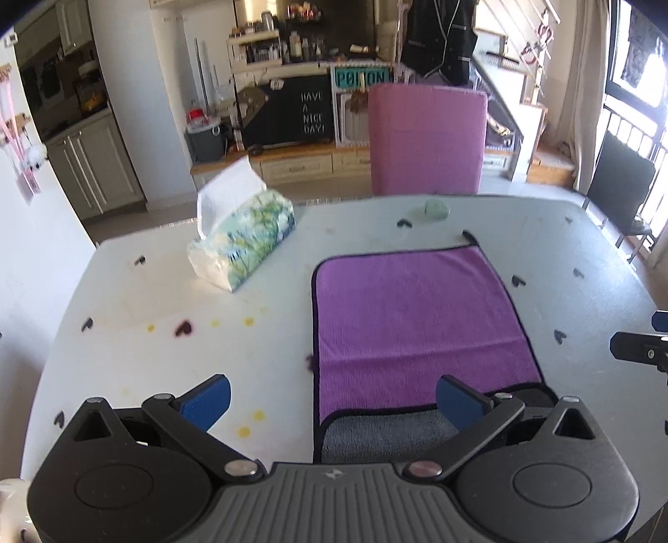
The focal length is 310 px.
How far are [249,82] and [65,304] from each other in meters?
1.621

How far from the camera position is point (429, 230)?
0.523 m

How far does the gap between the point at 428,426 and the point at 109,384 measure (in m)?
0.427

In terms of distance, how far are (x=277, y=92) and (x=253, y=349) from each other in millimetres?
1849

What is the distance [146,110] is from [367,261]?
196.7 cm

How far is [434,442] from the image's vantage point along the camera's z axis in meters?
0.284

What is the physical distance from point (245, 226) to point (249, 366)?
20.5 cm

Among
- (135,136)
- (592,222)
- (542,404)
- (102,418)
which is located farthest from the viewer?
(135,136)

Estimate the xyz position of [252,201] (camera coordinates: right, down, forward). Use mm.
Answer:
(-126, -162, 461)

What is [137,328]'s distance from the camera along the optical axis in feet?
1.364

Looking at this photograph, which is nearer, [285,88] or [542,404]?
[542,404]

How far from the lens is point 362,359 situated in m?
0.368

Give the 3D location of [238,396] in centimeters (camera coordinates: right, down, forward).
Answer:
(-11.2, 10.9, 34.9)

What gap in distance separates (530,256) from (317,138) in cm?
178.7

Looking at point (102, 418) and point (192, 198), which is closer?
point (102, 418)

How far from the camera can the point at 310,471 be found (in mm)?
60

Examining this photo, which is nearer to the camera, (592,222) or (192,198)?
(592,222)

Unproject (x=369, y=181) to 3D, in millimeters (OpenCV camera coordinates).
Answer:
(253, -838, 2003)

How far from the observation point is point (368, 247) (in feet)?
1.643

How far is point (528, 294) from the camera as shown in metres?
0.422

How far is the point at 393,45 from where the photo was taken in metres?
1.371

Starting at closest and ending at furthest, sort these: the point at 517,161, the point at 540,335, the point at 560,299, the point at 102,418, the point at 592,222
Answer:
the point at 102,418 < the point at 540,335 < the point at 560,299 < the point at 592,222 < the point at 517,161

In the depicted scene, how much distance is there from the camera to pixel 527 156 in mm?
1911
